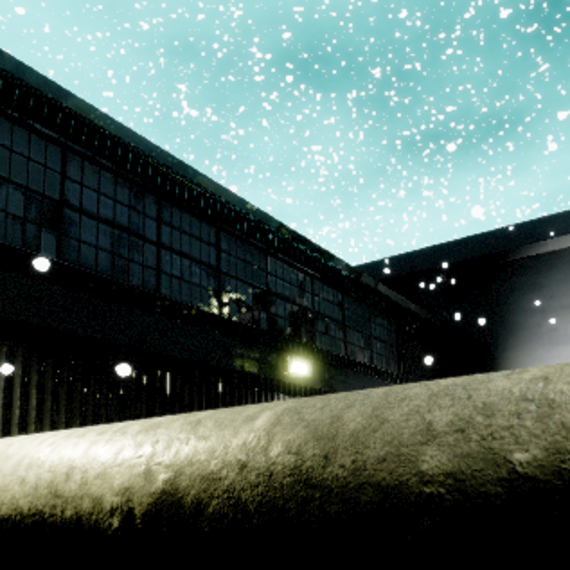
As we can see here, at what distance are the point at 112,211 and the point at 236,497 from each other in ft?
17.3

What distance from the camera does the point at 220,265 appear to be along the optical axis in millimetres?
8952

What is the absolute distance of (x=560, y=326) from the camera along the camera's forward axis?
1676 centimetres

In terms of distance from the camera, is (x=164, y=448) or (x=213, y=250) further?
(x=213, y=250)

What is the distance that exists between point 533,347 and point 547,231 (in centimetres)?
345

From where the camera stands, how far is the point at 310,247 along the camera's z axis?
35.5 feet

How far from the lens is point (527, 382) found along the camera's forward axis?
7.97ft

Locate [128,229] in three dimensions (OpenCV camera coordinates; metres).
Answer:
(-1.96, -0.62, 7.58)

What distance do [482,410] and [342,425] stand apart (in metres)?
0.70

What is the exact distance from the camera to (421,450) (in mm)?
2427

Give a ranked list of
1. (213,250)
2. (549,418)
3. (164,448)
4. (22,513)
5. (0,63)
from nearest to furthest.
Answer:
(549,418), (164,448), (22,513), (0,63), (213,250)

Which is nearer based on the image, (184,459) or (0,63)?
(184,459)

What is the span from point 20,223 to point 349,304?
7.36m

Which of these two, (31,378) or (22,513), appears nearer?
(22,513)

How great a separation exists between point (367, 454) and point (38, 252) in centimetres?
501

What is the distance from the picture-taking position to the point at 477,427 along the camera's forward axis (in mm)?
2353

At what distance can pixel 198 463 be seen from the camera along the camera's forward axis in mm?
3135

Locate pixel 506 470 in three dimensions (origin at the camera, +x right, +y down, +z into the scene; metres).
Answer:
(0.89, 0.75, 2.19)

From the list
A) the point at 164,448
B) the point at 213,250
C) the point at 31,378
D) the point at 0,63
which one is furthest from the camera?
the point at 213,250

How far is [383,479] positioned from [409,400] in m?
0.42

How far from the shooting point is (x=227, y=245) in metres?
9.22

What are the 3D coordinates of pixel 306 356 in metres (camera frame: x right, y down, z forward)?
(0.40, 1.34, 10.04)

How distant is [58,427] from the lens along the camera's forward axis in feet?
19.3
